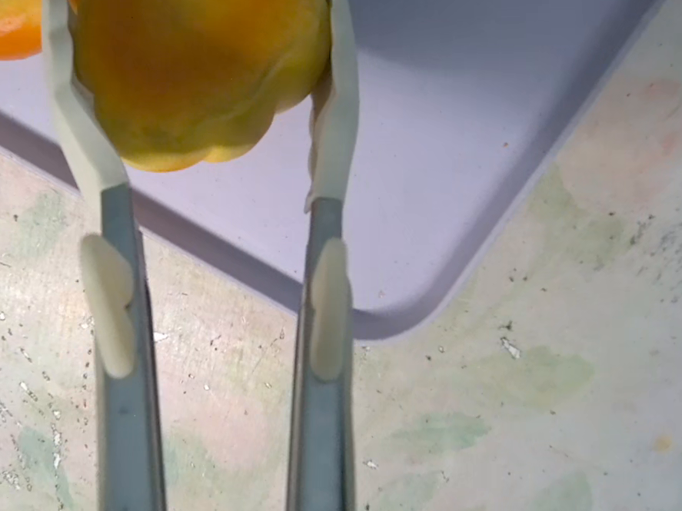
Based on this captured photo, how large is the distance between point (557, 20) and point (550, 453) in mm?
171

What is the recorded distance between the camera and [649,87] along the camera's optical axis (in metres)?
0.218

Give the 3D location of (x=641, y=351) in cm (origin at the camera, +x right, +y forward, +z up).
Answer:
(11.9, 25.1, -3.7)

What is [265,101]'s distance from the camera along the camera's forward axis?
0.444ft

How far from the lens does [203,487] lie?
24.4 centimetres

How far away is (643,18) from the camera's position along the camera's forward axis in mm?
199

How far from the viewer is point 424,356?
23.9 centimetres

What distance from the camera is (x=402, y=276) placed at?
22.3 cm

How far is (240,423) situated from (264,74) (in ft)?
0.518

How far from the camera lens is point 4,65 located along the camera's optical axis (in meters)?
0.173

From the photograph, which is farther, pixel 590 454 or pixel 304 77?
pixel 590 454

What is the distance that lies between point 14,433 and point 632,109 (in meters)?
0.289

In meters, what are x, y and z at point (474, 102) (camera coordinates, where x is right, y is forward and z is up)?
(0.045, 0.206, 0.052)

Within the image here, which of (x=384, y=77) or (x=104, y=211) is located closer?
(x=104, y=211)

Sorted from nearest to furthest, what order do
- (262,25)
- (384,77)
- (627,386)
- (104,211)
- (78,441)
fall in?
(104,211) < (262,25) < (384,77) < (78,441) < (627,386)

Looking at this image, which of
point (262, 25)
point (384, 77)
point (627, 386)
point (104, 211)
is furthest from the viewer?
point (627, 386)

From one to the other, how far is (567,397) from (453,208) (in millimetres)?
98

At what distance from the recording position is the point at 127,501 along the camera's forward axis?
6.8cm

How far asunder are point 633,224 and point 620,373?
0.061 metres

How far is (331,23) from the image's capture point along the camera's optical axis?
139 mm

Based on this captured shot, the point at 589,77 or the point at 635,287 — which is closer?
the point at 589,77

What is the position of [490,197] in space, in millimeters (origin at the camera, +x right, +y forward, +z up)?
(53, 218, 20)

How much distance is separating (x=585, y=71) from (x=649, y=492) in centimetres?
18.2
